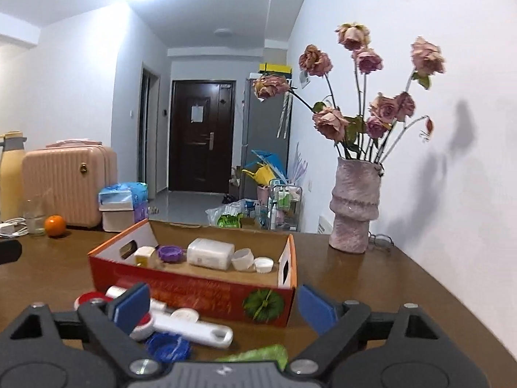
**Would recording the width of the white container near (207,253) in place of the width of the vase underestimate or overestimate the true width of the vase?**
underestimate

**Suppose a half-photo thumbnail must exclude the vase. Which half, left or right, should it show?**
left

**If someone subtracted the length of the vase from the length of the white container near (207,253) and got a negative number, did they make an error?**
no

